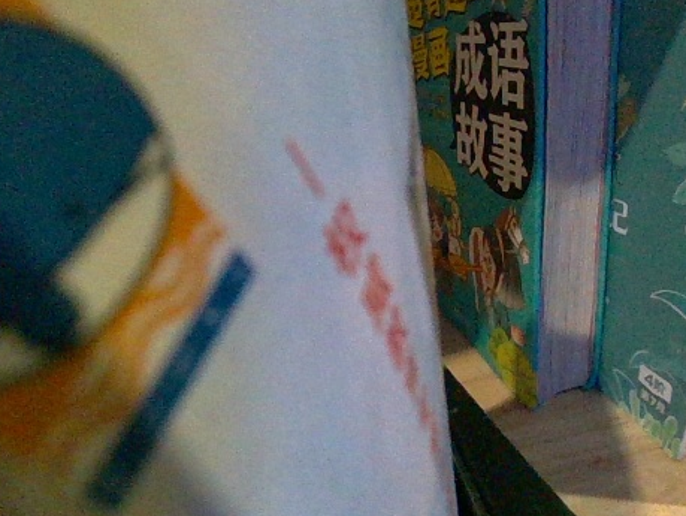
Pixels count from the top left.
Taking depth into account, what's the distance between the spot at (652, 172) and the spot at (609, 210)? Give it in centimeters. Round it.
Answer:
roughly 3 centimeters
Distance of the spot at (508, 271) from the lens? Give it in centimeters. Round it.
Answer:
roughly 31 centimeters
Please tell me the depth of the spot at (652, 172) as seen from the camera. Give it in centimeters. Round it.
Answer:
roughly 26 centimeters
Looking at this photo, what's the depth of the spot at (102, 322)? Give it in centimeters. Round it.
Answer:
roughly 5 centimeters
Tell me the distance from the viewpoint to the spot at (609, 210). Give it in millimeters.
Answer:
roughly 288 millimeters
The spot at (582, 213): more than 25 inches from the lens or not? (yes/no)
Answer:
no
